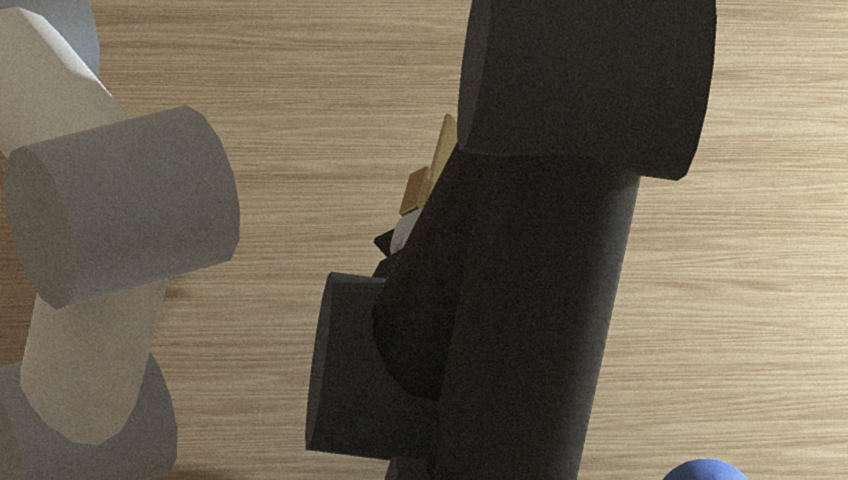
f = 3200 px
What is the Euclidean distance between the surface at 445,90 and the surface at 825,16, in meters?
0.32 m
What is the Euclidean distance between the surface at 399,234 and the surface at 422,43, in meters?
0.31 m
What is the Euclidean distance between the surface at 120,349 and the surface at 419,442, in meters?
0.30 m
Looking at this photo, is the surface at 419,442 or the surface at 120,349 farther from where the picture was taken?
the surface at 419,442
